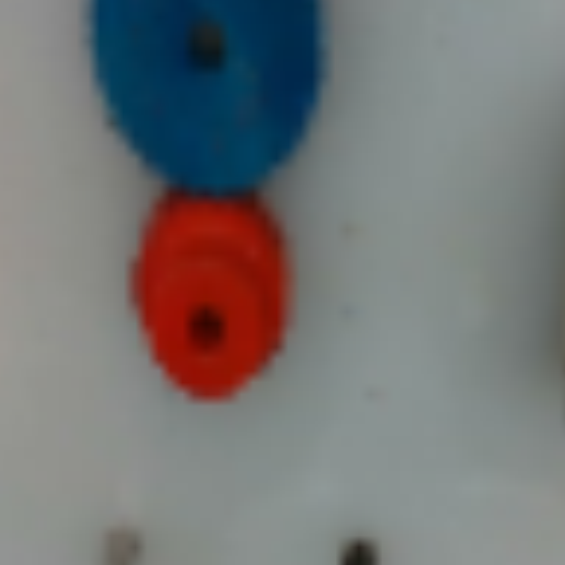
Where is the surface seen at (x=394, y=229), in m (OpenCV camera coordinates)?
(0.041, -0.019, 0.321)

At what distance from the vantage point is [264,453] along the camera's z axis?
364 mm

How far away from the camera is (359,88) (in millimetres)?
301

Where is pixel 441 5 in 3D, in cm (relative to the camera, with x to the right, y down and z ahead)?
(5.4, -9.4, 28.7)

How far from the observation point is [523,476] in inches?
14.16

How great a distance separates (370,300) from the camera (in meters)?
0.333

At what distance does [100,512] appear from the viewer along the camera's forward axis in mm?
390

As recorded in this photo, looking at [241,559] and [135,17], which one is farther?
[241,559]

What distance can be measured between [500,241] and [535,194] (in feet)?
0.072

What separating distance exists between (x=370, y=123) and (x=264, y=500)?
0.168 meters

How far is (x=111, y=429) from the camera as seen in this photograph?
370 millimetres

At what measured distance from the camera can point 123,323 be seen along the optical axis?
34.9 cm

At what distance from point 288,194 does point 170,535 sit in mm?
170

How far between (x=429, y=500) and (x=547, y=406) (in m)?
0.065

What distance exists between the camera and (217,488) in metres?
0.374

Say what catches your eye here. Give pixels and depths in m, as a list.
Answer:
- red gear [205, 288]: 0.301 m
- blue gear [194, 17]: 0.273 m
